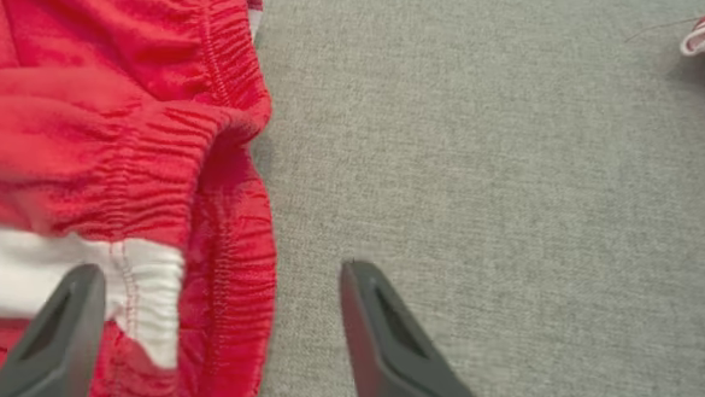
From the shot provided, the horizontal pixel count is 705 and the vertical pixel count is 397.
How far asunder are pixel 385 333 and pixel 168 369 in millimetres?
56

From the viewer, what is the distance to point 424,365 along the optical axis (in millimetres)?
88

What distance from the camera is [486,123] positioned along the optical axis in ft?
0.74

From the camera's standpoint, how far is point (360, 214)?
0.19 metres

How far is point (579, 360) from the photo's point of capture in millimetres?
171

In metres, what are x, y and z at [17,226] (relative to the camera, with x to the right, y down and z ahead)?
(-0.081, 0.007, 0.131)

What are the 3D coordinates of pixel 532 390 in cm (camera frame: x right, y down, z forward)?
(4.4, 4.9, 16.3)

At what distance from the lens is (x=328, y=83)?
0.23 meters

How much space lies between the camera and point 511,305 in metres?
0.18

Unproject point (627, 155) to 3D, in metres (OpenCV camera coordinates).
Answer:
(0.088, -0.014, 0.224)

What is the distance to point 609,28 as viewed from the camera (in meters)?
0.28

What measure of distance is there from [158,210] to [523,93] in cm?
15.8

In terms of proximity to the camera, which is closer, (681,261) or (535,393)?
(535,393)

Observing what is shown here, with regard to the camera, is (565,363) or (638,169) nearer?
(565,363)

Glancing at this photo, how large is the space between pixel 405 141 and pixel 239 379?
0.345 ft

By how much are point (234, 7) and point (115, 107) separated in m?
0.08

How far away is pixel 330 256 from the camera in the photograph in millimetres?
178

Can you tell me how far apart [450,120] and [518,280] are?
2.61 inches

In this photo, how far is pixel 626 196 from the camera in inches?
8.32

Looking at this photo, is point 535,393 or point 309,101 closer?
point 535,393

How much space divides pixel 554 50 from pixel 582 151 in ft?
0.19

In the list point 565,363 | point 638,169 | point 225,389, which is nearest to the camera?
point 225,389

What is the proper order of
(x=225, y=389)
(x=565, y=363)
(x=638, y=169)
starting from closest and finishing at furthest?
(x=225, y=389) → (x=565, y=363) → (x=638, y=169)
